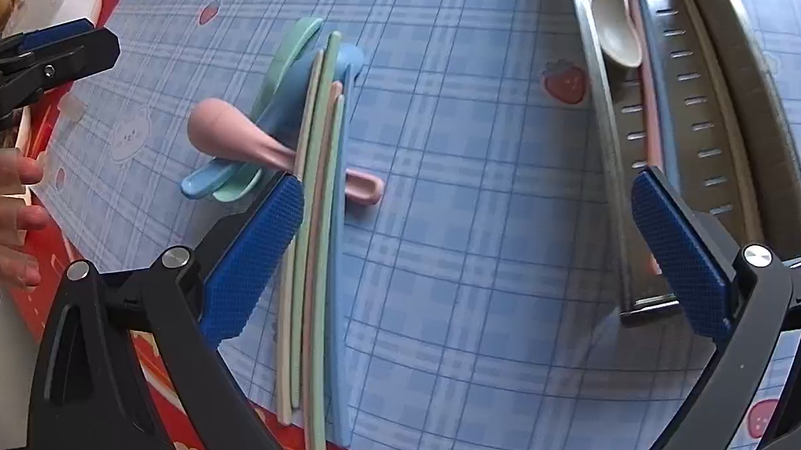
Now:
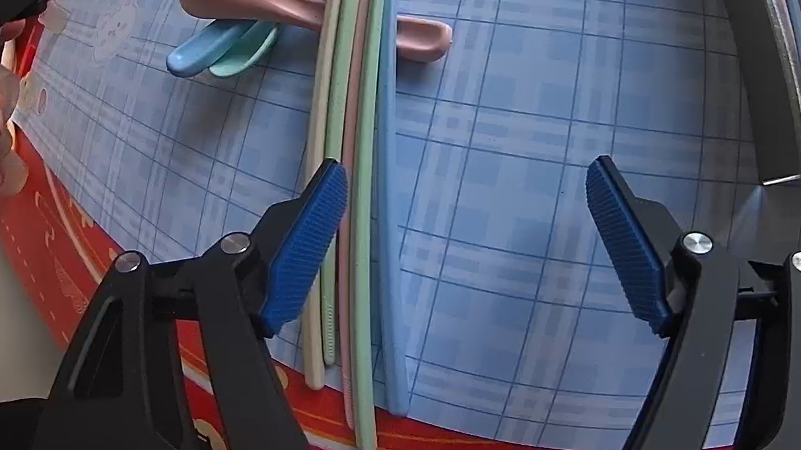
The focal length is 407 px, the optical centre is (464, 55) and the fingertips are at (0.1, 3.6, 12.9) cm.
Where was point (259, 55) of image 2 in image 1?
[248, 189]
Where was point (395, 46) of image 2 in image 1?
[344, 191]
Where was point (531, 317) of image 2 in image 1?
[434, 386]
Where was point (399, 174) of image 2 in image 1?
[345, 281]
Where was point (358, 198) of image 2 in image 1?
[315, 293]
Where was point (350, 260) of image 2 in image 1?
[310, 335]
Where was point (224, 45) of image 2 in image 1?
[223, 177]
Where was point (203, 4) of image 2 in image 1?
[206, 145]
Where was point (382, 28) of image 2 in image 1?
[334, 179]
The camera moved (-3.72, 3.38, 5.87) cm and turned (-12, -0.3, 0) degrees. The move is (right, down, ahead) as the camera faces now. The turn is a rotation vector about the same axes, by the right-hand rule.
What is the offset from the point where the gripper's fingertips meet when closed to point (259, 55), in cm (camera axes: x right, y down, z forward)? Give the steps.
In image 1: (248, 189)
Lens distortion: too large to triangulate
Depth by eye: about 16.0 cm
Right of the camera: about -8.8 cm
Down from the camera: about 0.0 cm
Offset = (right, down, depth) - fingertips = (-8.8, 0.0, 16.0) - (0.1, 3.6, 12.9) = (-8.9, -3.6, 3.1) cm
Would closing now pinch that exact spot? no
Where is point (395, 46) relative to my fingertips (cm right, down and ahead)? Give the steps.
In image 1: (344, 191)
Lens distortion: too large to triangulate
Depth by eye: about 15.9 cm
Right of the camera = (x - centre x) * depth / focal length = (395 - 464) * 15.9 / 407 = -2.7 cm
Down from the camera = (y - centre y) * depth / focal length = (46 - 55) * 15.9 / 407 = -0.4 cm
Offset = (right, down, depth) - fingertips = (-2.7, -0.4, 15.9) - (0.1, 3.6, 12.9) = (-2.8, -4.0, 3.0) cm
Would closing now pinch that exact spot? no
